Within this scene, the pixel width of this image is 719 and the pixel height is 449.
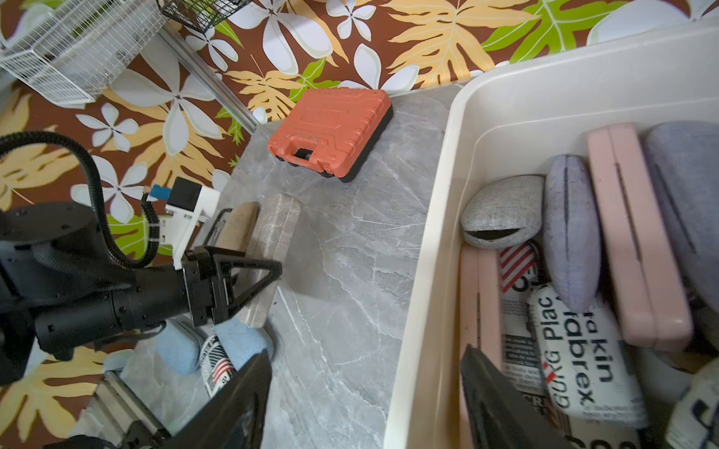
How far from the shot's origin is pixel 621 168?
0.643 ft

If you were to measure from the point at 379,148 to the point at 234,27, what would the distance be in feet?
1.458

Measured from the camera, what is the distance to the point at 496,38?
44.9 centimetres

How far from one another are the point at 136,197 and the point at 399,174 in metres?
0.640

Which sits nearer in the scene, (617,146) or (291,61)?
(617,146)

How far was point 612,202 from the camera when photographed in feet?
0.622

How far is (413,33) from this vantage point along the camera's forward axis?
1.589 ft

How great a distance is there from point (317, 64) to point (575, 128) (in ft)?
1.804

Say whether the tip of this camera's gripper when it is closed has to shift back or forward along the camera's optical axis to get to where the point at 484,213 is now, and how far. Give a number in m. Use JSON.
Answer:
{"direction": "forward", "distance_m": 0.104}

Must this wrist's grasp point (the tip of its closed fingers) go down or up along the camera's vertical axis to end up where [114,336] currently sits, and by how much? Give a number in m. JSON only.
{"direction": "down", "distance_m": 0.052}

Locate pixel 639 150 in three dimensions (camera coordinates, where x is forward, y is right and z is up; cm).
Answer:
(19.5, 21.8, 5.3)

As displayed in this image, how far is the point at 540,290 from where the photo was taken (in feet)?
0.723

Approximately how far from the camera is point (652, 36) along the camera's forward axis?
0.584ft

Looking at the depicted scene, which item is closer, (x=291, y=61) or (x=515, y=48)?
(x=515, y=48)

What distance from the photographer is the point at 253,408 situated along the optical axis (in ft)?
0.285

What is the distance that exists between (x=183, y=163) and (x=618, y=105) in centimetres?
86.3

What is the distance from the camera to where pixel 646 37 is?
18.0cm

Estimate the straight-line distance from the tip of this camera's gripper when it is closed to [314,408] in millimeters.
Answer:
313

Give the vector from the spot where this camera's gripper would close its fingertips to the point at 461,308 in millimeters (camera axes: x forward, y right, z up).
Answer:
(114, 85, -15)

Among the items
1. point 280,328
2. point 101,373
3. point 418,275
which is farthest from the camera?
point 101,373

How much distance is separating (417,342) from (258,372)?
102mm

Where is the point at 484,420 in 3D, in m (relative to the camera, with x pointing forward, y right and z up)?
(0.080, 0.040, -0.058)

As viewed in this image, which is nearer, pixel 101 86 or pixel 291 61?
pixel 101 86

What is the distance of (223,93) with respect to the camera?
763 mm

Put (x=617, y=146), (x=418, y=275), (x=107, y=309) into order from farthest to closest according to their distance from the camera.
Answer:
(x=107, y=309), (x=617, y=146), (x=418, y=275)

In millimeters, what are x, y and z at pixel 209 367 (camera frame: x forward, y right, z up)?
(416, -245, -221)

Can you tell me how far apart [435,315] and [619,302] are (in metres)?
0.125
